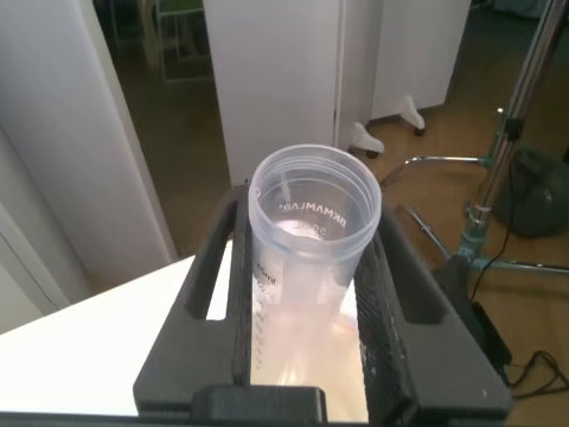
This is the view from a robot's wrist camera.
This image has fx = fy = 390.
**does the spot at [171, 148] exceed 80 cm in distance from the camera
Return JSON.**
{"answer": true}

**does the spot at [499, 83] exceed 90 cm in distance from the camera
Return JSON.**
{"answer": true}

**does the spot at [243, 164] exceed 90 cm in distance from the camera
Return JSON.**
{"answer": true}

